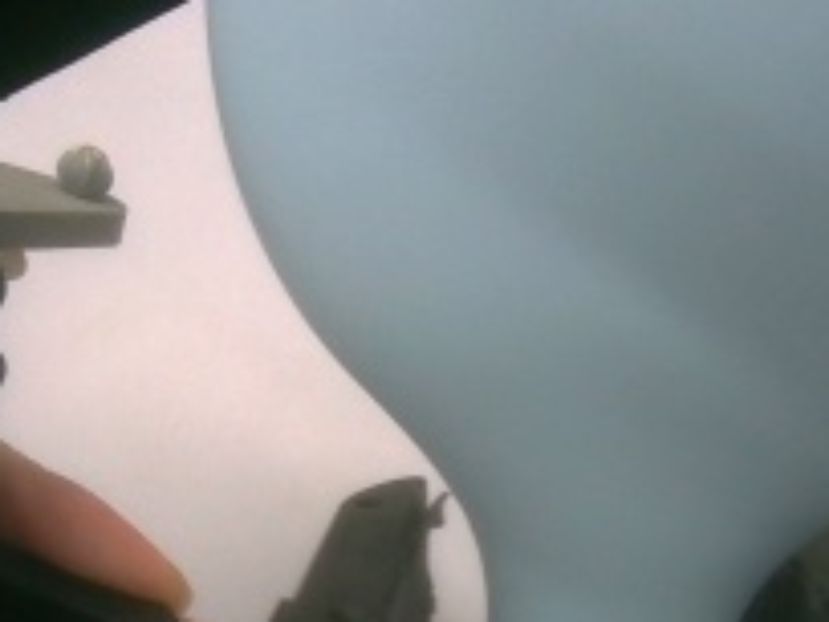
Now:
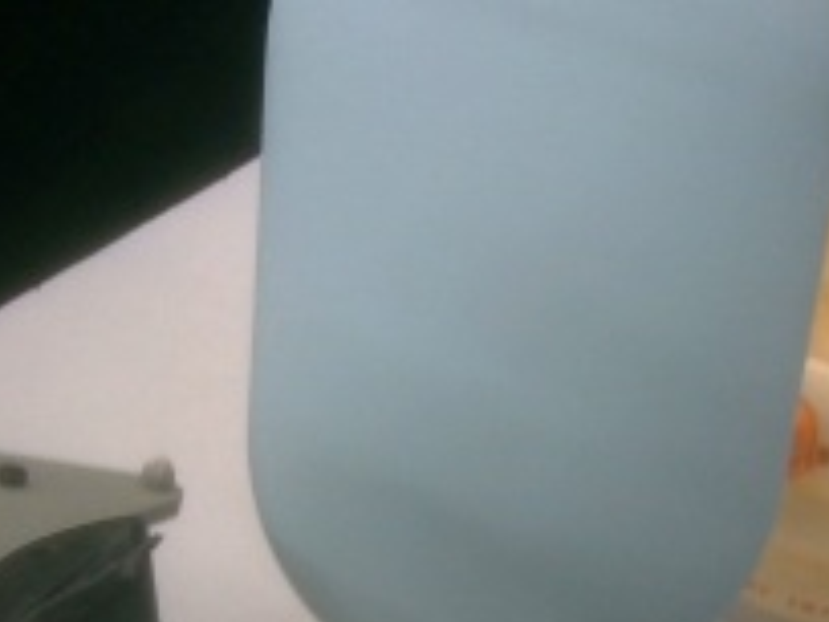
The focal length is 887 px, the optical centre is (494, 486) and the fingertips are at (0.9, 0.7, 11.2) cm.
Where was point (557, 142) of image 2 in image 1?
out of view
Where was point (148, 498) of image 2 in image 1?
[58, 201]
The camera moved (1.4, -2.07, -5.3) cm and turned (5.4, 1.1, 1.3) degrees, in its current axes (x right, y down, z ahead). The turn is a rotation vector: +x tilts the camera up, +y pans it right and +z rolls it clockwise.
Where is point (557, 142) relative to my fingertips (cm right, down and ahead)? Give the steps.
Match in image 1: out of view, so can't triangulate
Depth ≈ 9.5 cm
Right of the camera = (x - centre x) × depth / focal length = (557 - 494) × 9.5 / 887 = 0.7 cm
Down from the camera = (y - centre y) × depth / focal length = (142 - 486) × 9.5 / 887 = -3.7 cm
Offset = (right, down, depth) - fingertips = (0.7, -3.7, 9.5) - (0.9, 0.7, 11.2) = (-0.2, -4.4, -1.7) cm
If I closed now, would that point be between the fingertips? no
